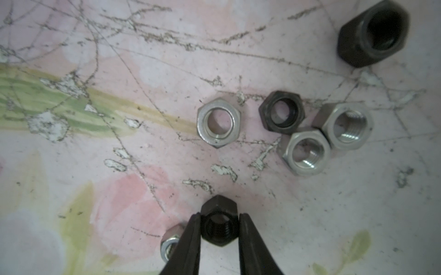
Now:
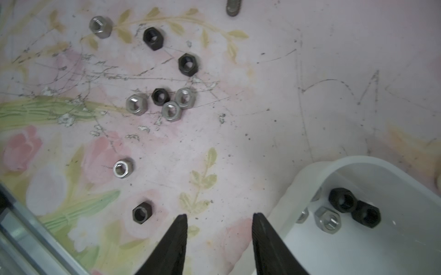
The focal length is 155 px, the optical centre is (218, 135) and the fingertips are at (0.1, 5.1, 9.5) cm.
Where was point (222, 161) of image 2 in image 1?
[377, 257]
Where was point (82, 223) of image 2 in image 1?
out of view
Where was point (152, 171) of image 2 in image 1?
[233, 254]
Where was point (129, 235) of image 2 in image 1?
out of view
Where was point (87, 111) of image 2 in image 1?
[96, 114]
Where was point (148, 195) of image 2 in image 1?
out of view
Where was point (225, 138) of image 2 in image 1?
[397, 218]
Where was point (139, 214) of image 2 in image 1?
out of view
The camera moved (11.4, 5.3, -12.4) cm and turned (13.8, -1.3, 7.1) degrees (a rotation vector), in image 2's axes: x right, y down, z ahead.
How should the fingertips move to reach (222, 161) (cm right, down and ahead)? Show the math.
Match in image 1: (377, 257)
Lens distortion: small
Without the rotation = (377, 257) rotated by (-13.8, 1.3, -7.1) degrees = (448, 308)
Disparity in x = 448 − 222 = 226 px
Pixels from centre = 448 − 218 = 230 px
Depth = (focal length × move right − pixels from centre × move ahead) ÷ disparity = (155 × 11.4 − 230 × (-12.4)) ÷ 226 = (1767 − (-2852)) ÷ 226 = 4619 ÷ 226 = 20.4 cm
Right of the camera ≈ 0.6 cm
Down from the camera ≈ 3.2 cm
Offset = (right, down, depth) − fingertips = (0.6, 3.2, 20.4) − (0.1, 5.1, 9.5) = (0.5, -1.9, 10.9) cm
Is that point where the fingertips would close? no
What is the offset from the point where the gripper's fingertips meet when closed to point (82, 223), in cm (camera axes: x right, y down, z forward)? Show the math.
Match in image 1: out of view, so can't triangulate
Estimated depth ≈ 21.1 cm
Right of the camera ≈ -18.6 cm
Down from the camera ≈ 11.2 cm
Offset = (right, down, depth) − fingertips = (-18.6, 11.2, 21.1) − (0.1, 5.1, 9.5) = (-18.7, 6.1, 11.6) cm
Is that point where the fingertips would close? no
